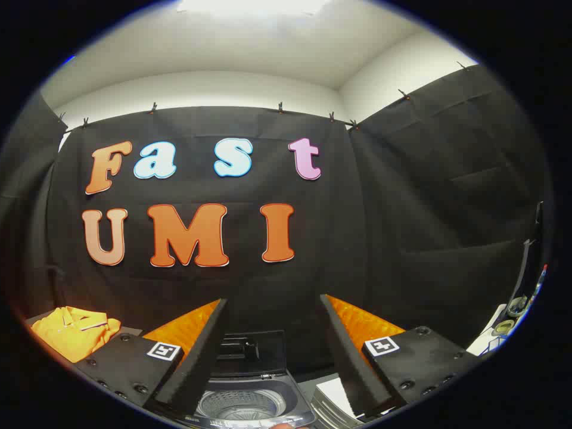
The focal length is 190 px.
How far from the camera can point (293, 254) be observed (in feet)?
3.062

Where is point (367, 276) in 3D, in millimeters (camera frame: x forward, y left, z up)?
(1042, -507, -427)

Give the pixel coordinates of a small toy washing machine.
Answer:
[243,403]

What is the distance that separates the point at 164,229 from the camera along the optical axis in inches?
28.91

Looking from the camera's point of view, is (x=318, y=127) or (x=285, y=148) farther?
(x=318, y=127)

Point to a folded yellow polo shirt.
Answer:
(73, 330)

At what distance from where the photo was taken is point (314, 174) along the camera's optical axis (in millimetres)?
1056

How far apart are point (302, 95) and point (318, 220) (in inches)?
65.80

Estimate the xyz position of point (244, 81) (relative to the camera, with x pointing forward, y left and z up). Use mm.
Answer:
(1486, 395, 1601)

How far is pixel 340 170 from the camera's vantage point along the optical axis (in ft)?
3.729

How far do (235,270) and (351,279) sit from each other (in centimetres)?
67.1

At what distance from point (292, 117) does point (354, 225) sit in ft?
2.835

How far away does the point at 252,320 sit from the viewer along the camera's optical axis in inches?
31.79

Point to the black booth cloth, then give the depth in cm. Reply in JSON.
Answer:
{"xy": [422, 209], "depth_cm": 81.6}

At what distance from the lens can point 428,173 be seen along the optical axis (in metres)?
0.776

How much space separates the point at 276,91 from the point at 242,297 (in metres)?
2.061

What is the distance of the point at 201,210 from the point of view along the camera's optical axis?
2.655 feet

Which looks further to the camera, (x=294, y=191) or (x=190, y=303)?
(x=294, y=191)

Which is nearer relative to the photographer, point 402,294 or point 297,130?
point 402,294

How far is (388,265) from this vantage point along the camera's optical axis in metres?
0.939
